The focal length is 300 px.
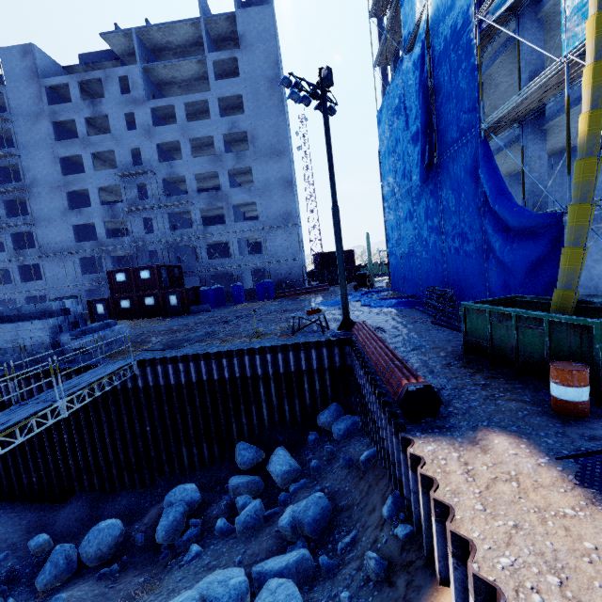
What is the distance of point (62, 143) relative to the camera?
35844 mm

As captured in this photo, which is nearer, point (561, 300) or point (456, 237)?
point (561, 300)

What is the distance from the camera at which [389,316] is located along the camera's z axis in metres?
16.8

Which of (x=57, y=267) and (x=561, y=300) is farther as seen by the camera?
(x=57, y=267)

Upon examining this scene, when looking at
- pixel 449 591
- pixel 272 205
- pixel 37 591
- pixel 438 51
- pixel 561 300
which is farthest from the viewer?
pixel 272 205

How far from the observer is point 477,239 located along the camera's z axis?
13.2m

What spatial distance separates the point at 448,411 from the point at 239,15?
147ft

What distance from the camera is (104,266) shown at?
123 ft

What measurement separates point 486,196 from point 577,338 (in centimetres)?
840

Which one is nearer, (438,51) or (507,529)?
(507,529)

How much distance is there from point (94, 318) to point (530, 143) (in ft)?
116

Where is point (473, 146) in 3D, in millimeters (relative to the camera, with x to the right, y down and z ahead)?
(7280, -6526, 12695)

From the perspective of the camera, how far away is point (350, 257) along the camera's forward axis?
47281mm

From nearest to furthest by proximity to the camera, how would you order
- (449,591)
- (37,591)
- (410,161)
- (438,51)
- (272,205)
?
(449,591), (37,591), (438,51), (410,161), (272,205)

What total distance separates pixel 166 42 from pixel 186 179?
1720 cm

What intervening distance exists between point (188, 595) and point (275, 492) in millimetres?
5841

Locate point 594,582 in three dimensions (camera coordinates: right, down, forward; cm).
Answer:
(279, 267, 286)

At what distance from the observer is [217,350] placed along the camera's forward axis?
13.8 m

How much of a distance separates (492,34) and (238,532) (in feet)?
69.2

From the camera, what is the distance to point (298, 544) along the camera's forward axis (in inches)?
299

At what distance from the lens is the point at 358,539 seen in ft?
21.7

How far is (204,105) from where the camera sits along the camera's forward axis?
1452 inches

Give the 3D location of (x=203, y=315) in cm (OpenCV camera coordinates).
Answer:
(-887, 133, 2744)
